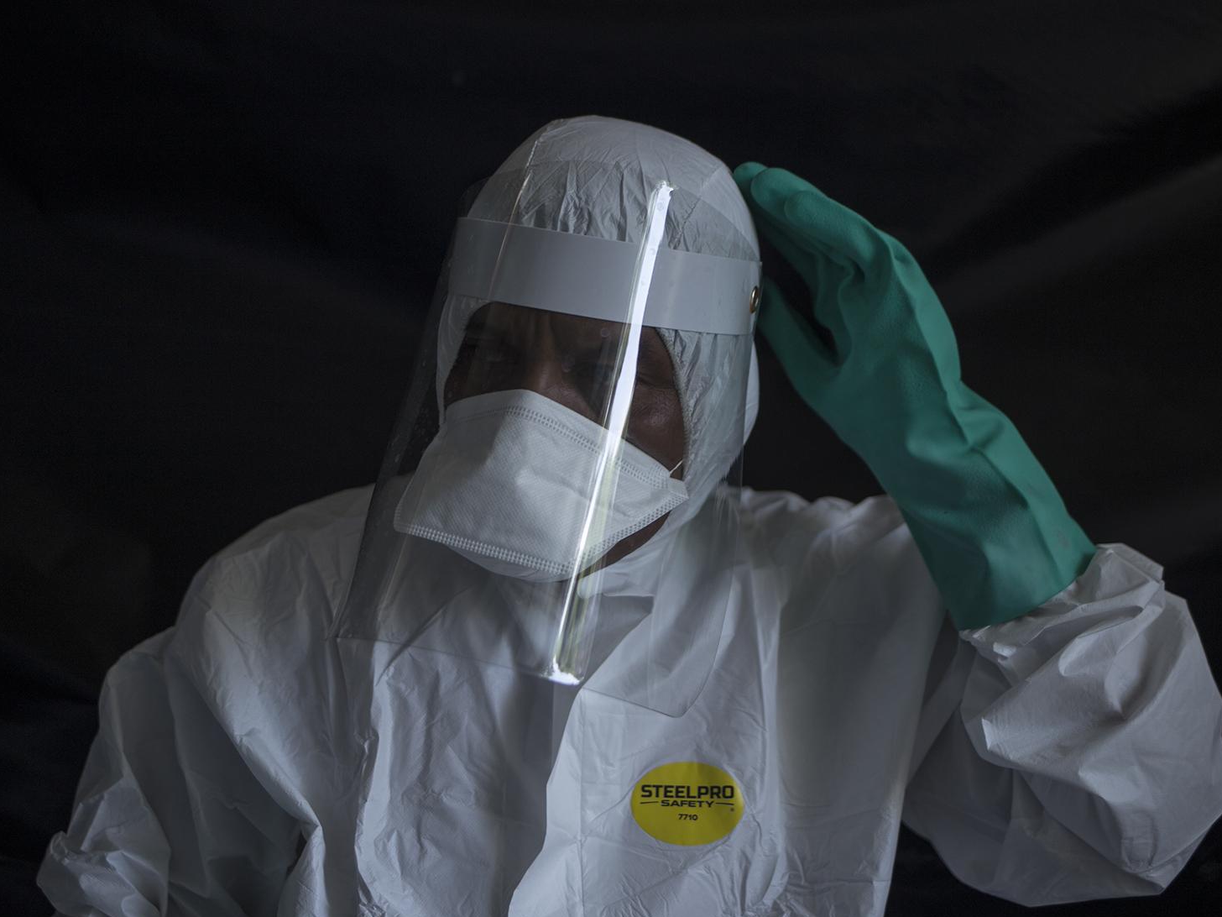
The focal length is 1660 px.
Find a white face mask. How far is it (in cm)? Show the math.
Location: (526, 486)
Opposite edges: (412, 479), (684, 496)
Apparent span = √((684 − 412)² + (496 − 479)²) = 273 px
True span ≈ 14.9 cm
Distance from the camera = focal length × true span / apparent span = 1660 × 14.9 / 273 = 90.6 cm
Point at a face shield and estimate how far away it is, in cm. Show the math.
Location: (568, 441)
Opposite edges: (518, 673), (624, 169)
Apparent span = √((624 − 518)² + (673 − 169)²) = 515 px
True span ≈ 29.6 cm
Distance from the camera = focal length × true span / apparent span = 1660 × 29.6 / 515 = 95.4 cm
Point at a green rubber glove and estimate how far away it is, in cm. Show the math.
Location: (912, 406)
Opposite edges: (754, 164), (1036, 604)
Apparent span = √((1036 − 754)² + (604 − 164)²) = 523 px
True span ≈ 30.7 cm
Distance from the camera = focal length × true span / apparent span = 1660 × 30.7 / 523 = 97.4 cm
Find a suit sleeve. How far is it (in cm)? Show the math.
Location: (1072, 743)
Opposite edges: (978, 888), (1166, 592)
Apparent span = √((1166 − 978)² + (888 − 592)²) = 351 px
True span ≈ 20.0 cm
Distance from the camera = focal length × true span / apparent span = 1660 × 20.0 / 351 = 94.6 cm
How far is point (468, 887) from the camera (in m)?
0.978
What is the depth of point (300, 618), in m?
1.020
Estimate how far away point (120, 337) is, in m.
1.169
